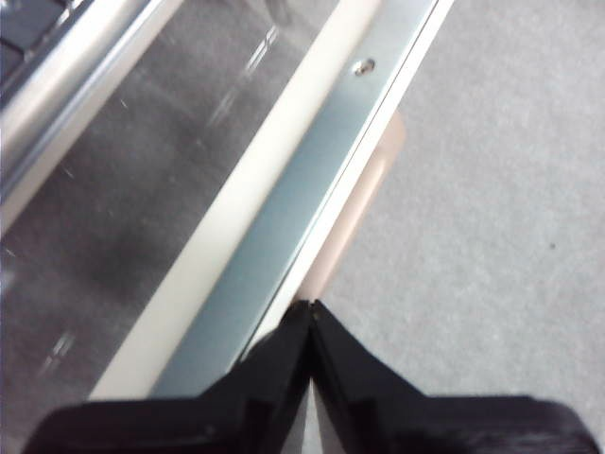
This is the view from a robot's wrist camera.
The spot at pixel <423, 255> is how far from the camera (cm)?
25.5 cm from the camera.

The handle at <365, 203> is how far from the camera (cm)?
14.6 cm from the camera.

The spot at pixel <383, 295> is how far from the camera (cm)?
24.6 cm from the camera.

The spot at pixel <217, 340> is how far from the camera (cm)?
10.6 cm from the camera.

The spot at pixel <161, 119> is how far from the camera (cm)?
24.5 cm from the camera.

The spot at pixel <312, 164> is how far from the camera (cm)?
11.4 cm from the camera.

